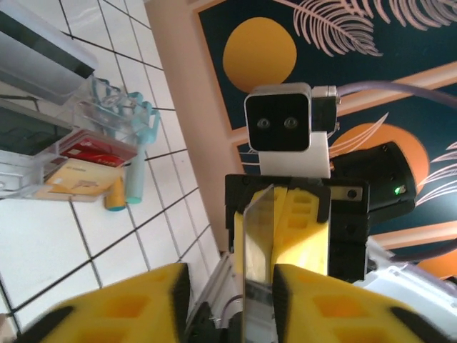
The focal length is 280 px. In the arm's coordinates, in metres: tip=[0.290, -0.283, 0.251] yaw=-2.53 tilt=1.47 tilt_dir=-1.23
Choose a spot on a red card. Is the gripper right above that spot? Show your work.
Red card: pixel (89, 150)
Where the gripper would land: left of the image
Offset right in the image ≈ 0.035 m
Offset up in the image ≈ 0.189 m
Image right, in the arm's axes = (cos(yaw), sin(yaw)) = (cos(-2.53), sin(-2.53)) = (-0.819, -0.574)
Image up, in the arm's axes = (-sin(yaw), cos(yaw)) = (0.574, -0.819)
Move = offset right × image right + offset up × image up = 0.035 × (-0.819, -0.574) + 0.189 × (0.574, -0.819) = (0.080, -0.175) m
Goal = tip + move = (0.290, -0.283) + (0.080, -0.175) = (0.370, -0.458) m
Length of the move = √(0.080² + (-0.175)²) = 0.192 m
Lined up (within 0.02 m)? 0.192 ≥ 0.02, so no
